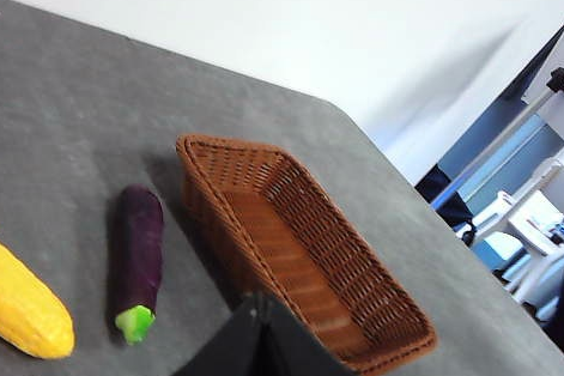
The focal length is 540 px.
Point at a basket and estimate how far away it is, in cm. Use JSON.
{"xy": [274, 229], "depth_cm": 63.5}
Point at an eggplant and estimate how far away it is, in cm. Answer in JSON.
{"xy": [137, 220], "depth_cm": 45.2}
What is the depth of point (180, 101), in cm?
74.2
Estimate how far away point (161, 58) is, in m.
0.810
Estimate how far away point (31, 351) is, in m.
0.332
